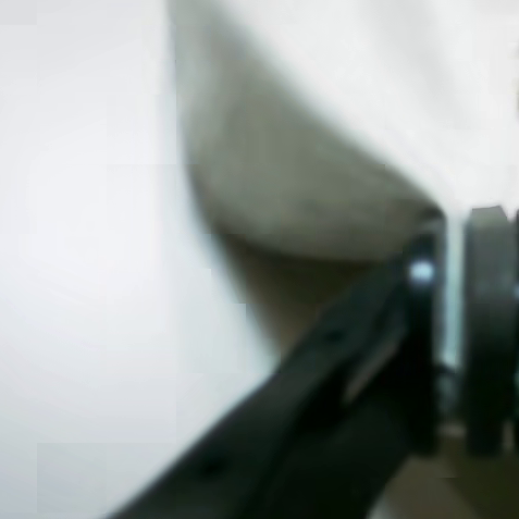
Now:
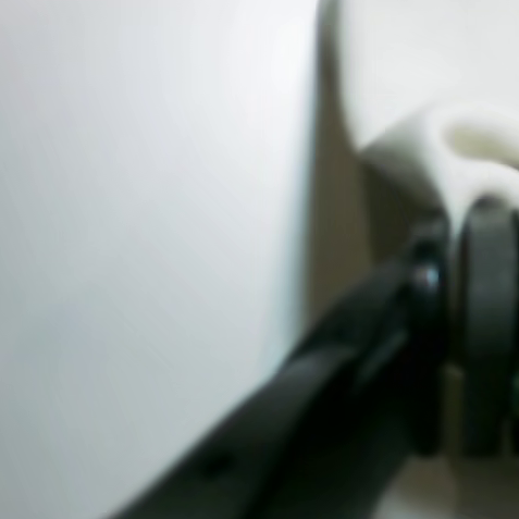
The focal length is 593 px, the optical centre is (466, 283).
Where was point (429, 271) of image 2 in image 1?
on the gripper
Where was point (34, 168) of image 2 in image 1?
out of view
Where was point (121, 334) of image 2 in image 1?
out of view
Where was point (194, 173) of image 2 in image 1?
out of view
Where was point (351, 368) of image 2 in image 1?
on the gripper
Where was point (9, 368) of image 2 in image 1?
out of view
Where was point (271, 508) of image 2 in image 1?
on the gripper
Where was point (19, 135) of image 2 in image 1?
out of view
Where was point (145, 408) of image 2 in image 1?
out of view
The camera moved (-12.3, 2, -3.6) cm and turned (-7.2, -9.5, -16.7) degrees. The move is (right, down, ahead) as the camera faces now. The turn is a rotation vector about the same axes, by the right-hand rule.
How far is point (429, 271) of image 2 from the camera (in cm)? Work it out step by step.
Match in image 1: it moves with the camera, so can't triangulate
Depth ≈ 10.2 cm
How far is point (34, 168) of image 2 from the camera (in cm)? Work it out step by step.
Match in image 1: out of view, so can't triangulate
Depth ≈ 15.6 cm
